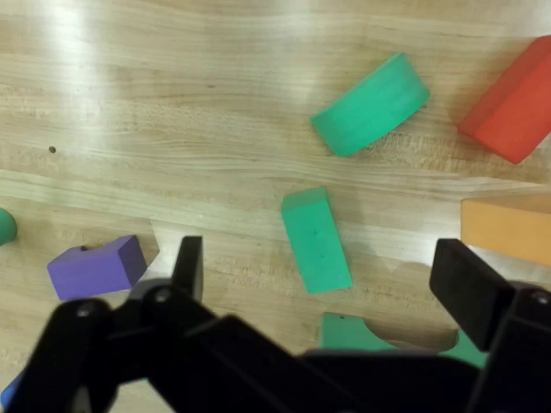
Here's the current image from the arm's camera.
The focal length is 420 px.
What would you say the width of the small green block at (306, 208) is?
a) 3.1 inches
b) 1.4 inches
b
How long does the small green block at (306, 208) measure from end to end?
a) 2.2 inches
b) 3.2 inches
b
